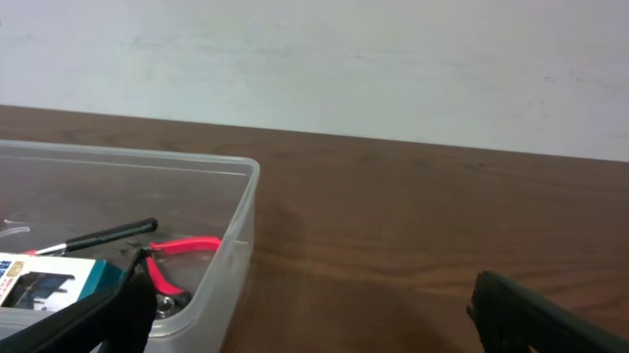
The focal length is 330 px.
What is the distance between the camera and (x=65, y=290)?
245mm

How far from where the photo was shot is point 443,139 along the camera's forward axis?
59.7 cm

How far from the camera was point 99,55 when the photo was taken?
1.988 ft

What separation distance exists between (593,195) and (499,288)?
519 millimetres

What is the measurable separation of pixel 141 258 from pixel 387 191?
1.019 ft

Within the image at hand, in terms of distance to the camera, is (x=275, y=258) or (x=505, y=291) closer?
(x=505, y=291)

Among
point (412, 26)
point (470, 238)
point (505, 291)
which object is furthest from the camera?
point (412, 26)

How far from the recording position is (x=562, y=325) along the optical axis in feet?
0.210

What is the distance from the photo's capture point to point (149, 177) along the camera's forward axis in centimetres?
33.2

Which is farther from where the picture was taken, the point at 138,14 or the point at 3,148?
the point at 138,14

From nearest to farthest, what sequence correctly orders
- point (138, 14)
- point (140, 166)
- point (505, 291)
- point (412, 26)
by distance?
point (505, 291) < point (140, 166) < point (412, 26) < point (138, 14)

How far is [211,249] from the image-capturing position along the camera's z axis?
1.137ft

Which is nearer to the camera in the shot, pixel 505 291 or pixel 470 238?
pixel 505 291

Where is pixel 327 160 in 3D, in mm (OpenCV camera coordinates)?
(20, -26, 535)

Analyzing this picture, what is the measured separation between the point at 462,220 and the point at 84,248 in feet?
1.377

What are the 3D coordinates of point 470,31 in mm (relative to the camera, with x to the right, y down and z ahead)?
(238, -221, 506)

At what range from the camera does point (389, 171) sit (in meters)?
0.511

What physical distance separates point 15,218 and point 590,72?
0.809 m

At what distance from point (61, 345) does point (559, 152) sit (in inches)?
28.01

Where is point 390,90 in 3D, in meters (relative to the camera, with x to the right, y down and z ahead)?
(0.129, -0.145, 0.563)

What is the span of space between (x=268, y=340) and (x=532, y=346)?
0.757ft

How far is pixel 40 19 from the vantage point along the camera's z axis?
23.27 inches

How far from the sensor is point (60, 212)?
1.198 feet
